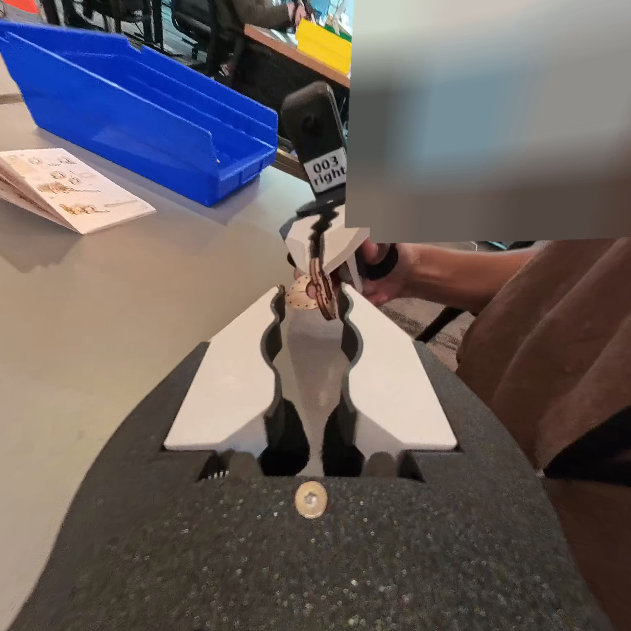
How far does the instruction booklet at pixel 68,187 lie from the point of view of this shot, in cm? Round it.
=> That's 31 cm.
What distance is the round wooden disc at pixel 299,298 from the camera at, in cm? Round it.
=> It's roughly 14 cm from the lens.
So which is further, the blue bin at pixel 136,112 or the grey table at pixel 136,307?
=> It would be the blue bin.
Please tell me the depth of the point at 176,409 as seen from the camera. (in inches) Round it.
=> 3 in, roughly.
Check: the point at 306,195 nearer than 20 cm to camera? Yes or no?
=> no
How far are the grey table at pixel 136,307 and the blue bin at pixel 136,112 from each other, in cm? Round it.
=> Straight line: 25 cm.
